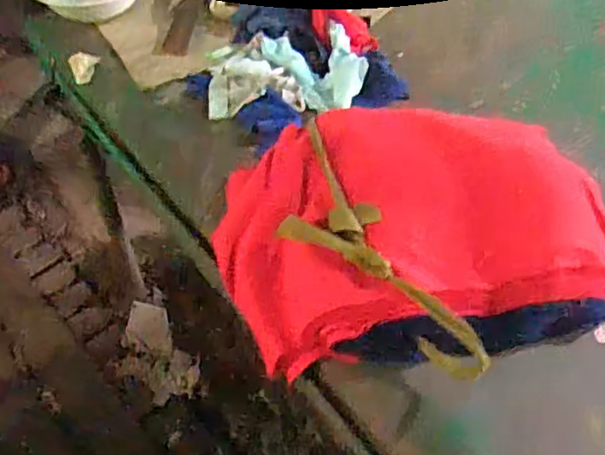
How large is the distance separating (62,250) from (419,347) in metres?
1.44

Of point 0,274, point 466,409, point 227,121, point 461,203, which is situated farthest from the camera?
point 0,274

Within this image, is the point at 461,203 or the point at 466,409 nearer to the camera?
the point at 466,409

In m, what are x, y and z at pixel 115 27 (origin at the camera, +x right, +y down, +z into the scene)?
(-0.314, -0.335, 0.989)

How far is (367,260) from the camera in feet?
1.98

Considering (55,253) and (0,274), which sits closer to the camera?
(55,253)

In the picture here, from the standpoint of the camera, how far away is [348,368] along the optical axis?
0.61 metres

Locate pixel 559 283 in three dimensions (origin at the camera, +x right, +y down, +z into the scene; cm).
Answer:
(26.8, 5.8, 61.3)

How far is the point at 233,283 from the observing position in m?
0.67

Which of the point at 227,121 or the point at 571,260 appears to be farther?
the point at 227,121

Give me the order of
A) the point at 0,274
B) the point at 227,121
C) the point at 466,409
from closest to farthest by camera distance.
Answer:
1. the point at 466,409
2. the point at 227,121
3. the point at 0,274

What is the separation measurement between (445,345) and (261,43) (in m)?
0.56

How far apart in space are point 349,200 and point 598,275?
27.4cm

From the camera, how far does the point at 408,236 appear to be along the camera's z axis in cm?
64.2

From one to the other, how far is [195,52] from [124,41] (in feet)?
0.40

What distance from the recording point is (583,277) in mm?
616

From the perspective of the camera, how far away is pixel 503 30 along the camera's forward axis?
37.47 inches

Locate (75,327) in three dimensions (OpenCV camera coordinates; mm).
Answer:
(-627, 277, 1626)

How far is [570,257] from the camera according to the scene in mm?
614

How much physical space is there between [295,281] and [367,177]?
151 millimetres

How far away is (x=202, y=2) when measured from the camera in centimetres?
100.3

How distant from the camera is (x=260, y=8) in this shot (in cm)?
94.3

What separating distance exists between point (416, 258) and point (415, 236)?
2.6 centimetres
